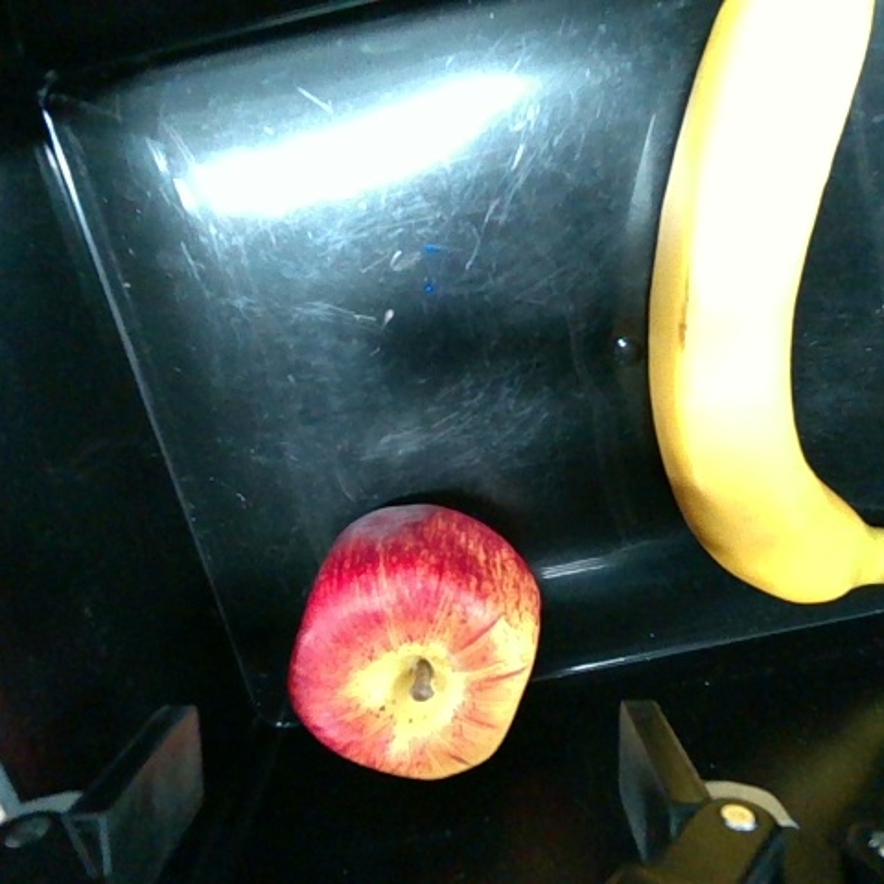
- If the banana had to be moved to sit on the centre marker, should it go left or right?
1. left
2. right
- 1
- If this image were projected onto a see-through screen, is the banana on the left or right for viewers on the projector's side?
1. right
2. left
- 1
